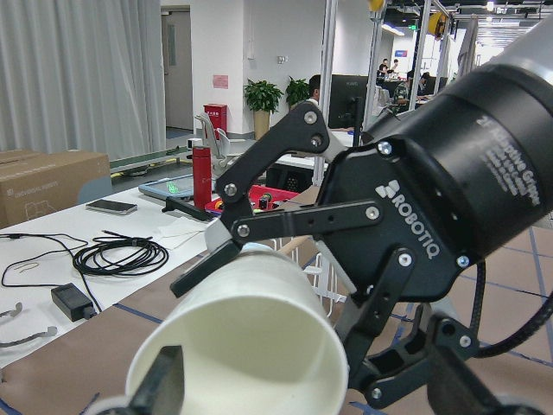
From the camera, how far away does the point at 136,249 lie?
1.103 meters

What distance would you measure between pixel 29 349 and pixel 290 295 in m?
0.760

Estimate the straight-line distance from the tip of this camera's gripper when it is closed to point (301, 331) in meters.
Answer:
0.016

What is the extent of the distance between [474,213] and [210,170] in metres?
1.268

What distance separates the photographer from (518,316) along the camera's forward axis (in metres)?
0.764

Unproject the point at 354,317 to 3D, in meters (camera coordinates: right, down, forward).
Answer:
(0.036, 0.051, 0.188)

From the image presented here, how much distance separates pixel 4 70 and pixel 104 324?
10.969ft

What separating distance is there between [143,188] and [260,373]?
1.453 m

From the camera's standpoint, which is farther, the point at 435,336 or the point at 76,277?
the point at 76,277

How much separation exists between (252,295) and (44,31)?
159.53 inches

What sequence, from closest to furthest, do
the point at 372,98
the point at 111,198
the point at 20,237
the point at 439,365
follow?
the point at 439,365, the point at 20,237, the point at 111,198, the point at 372,98

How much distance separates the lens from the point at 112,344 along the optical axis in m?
0.635

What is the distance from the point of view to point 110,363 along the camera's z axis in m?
0.596

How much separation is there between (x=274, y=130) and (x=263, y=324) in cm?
8.8

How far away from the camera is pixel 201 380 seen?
0.172 meters

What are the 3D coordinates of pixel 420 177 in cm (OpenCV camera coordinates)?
(6.2, -1.4, 17.5)

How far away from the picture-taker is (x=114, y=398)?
533 millimetres

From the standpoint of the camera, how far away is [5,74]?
3.151 meters

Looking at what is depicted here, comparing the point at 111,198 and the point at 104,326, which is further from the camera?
the point at 111,198

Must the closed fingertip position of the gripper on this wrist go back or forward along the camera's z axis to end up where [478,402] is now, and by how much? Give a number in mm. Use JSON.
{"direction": "back", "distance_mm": 50}

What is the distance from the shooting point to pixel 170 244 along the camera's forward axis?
45.35 inches

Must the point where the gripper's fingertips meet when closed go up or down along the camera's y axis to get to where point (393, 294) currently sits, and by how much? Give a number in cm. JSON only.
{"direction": "up", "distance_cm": 1.9}

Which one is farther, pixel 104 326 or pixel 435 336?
pixel 104 326

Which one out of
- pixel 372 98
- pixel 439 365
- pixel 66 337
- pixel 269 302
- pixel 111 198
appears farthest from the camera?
pixel 372 98

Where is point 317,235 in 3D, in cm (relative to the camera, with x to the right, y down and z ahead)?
(1.8, 1.2, 18.5)

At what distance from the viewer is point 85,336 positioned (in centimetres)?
64.7

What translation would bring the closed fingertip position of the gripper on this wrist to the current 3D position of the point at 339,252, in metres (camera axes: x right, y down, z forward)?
(0.016, -0.037, 0.026)
